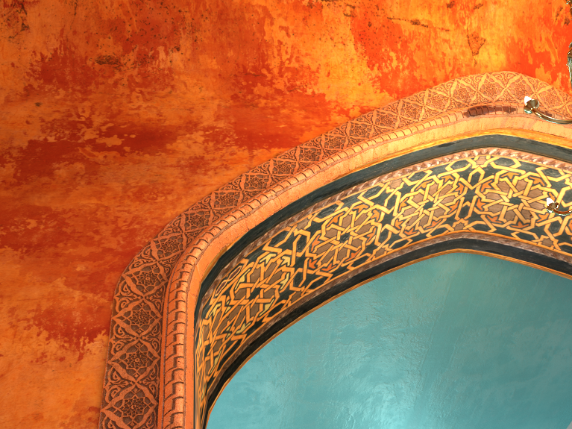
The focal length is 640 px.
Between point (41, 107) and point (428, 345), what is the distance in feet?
11.8

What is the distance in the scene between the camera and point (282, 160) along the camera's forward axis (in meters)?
3.49

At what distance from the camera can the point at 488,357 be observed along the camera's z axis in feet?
19.2

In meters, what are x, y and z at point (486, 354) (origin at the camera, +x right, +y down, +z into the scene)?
(1.92, 1.34, 5.81)

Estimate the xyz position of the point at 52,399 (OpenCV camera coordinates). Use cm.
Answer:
(-79, 66, 241)

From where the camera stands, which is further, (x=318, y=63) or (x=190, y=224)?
(x=318, y=63)

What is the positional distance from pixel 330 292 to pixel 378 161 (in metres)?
1.02

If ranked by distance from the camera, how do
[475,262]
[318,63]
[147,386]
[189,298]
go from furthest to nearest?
[475,262], [318,63], [189,298], [147,386]

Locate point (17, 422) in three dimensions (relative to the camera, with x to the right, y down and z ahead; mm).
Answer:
(-879, 711, 2339)

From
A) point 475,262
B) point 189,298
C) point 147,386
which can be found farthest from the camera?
point 475,262

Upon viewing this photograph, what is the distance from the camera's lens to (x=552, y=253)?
14.7ft

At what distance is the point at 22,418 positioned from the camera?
2351 mm

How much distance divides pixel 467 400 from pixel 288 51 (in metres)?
4.22

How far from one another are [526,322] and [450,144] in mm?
2482

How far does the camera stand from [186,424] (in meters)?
2.27

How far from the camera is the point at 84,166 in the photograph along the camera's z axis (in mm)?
3370

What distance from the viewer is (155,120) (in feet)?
12.1

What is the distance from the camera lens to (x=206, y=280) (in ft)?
9.77

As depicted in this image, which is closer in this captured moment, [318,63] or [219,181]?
[219,181]

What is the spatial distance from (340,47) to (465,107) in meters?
0.85

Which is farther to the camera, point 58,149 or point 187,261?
point 58,149

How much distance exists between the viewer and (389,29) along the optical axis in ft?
13.3

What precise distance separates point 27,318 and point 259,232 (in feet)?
3.54
